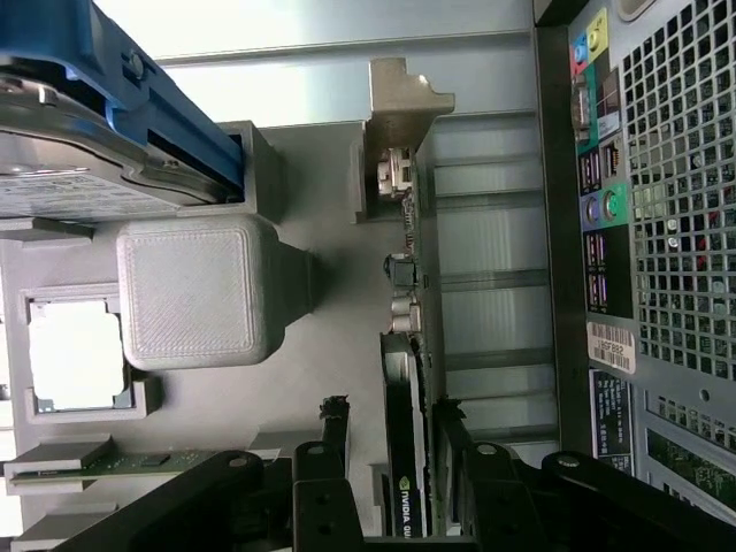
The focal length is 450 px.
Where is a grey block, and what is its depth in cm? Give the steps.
Pixel: (190, 289)
Edge pixels: (214, 215), (225, 365)
Size in pixels = √((225 - 214)² + (365 - 215)²) = 150 px
Actual size ≈ 2.8 cm
Depth = focal length · actual size / size in pixels = 450 · 2.8 / 150 = 8.4 cm
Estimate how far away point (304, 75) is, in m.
0.228
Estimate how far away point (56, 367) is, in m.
0.209
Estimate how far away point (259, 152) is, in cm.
19.2
